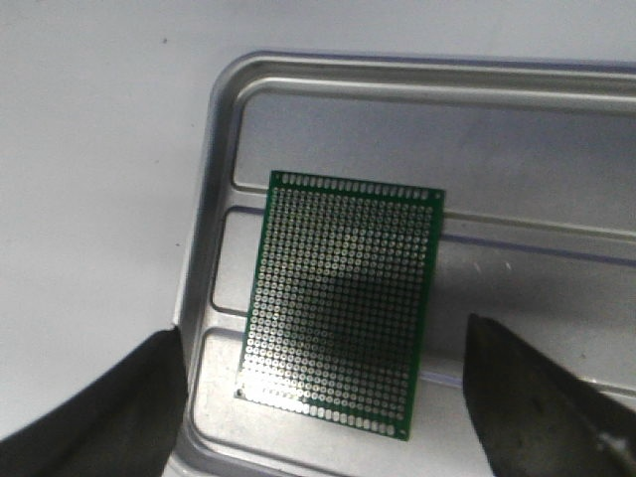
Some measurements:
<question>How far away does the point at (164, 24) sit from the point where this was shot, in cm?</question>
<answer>About 19.8 centimeters</answer>
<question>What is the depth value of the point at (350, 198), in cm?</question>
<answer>About 16.8 centimeters</answer>
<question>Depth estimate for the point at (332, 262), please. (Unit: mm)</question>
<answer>About 168 millimeters</answer>
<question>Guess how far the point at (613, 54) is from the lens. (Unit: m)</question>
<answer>About 0.154 meters</answer>
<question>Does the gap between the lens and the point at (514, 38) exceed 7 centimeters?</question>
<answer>Yep</answer>
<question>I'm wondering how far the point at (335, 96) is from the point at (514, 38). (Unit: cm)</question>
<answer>About 6.1 centimeters</answer>
